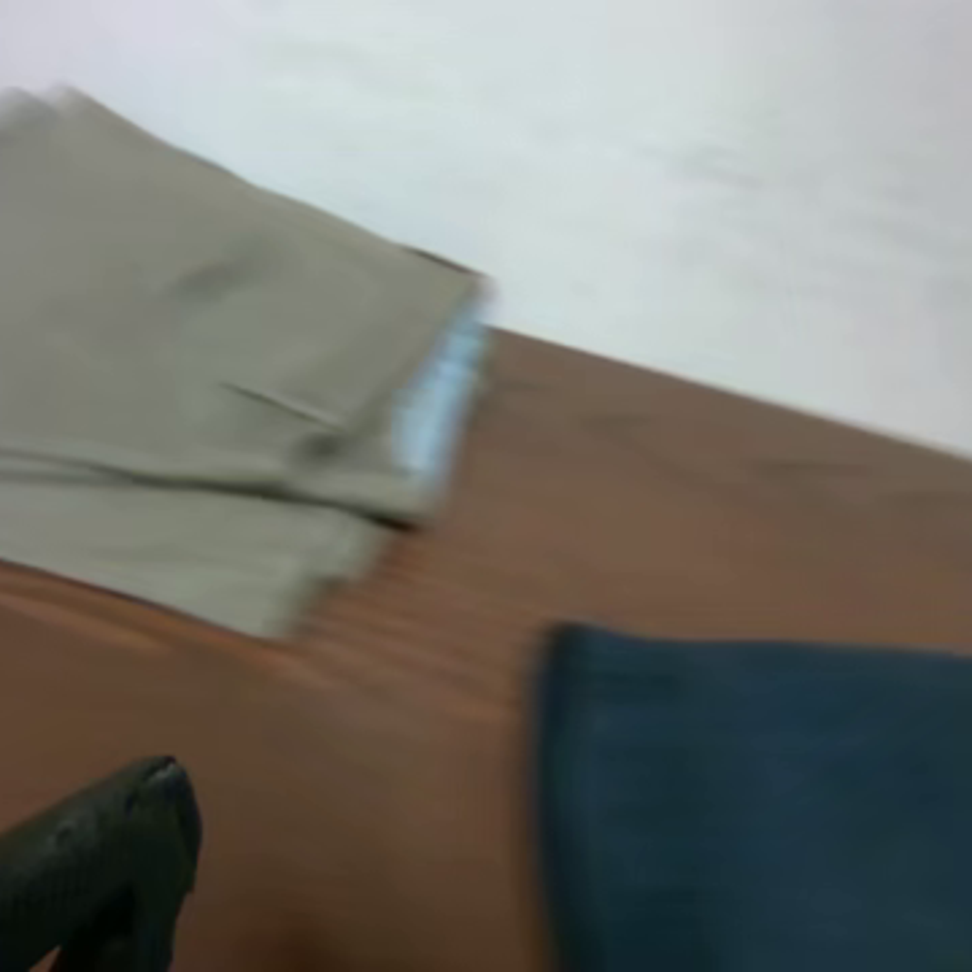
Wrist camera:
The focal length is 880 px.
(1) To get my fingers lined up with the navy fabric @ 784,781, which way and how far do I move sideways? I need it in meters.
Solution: 0.06 m right
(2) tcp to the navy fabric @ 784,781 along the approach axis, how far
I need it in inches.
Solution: 7 in
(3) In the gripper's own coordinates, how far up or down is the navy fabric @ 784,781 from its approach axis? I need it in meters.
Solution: 0.16 m down
